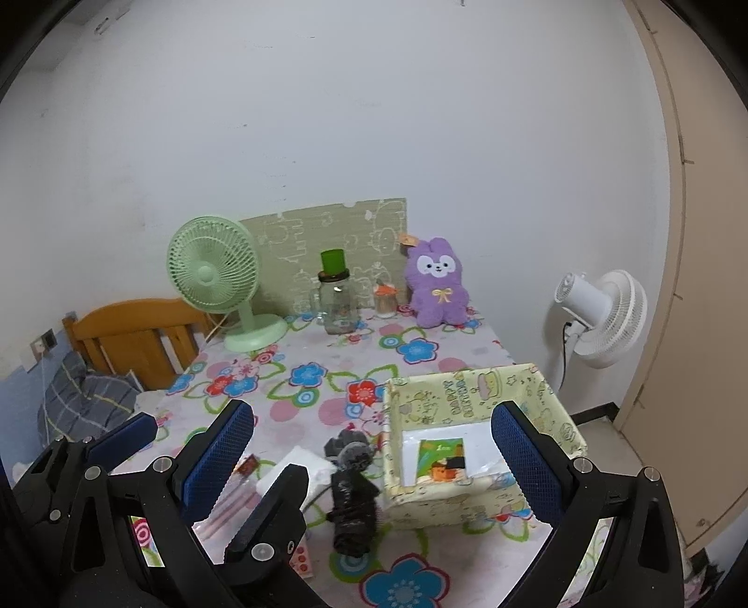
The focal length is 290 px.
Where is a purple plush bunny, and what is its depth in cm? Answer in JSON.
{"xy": [440, 300], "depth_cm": 62.4}
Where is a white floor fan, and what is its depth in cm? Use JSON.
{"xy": [608, 309], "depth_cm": 57.1}
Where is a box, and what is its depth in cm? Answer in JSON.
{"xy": [435, 401], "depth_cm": 34.2}
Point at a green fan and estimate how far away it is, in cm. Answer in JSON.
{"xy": [211, 258], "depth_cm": 49.0}
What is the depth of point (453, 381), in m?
0.33
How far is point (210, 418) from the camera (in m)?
0.43
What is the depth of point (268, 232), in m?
0.70
